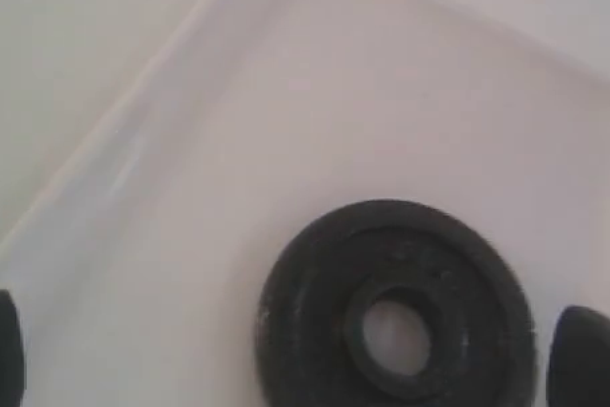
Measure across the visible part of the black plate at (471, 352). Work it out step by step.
Actual size ≈ 8.9 cm
Edge pixels: (257, 336), (534, 364)
Apparent size = √((534 - 257)² + (364 - 336)²) = 278 px
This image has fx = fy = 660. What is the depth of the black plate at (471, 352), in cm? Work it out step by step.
Depth = focal length · actual size / apparent size = 660 · 8.9 / 278 = 21.1 cm
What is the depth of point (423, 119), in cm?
27.2
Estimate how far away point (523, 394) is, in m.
0.207
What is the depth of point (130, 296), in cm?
21.7
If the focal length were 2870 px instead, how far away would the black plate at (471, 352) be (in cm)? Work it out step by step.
Depth = focal length · actual size / apparent size = 2870 · 8.9 / 278 = 91.9 cm
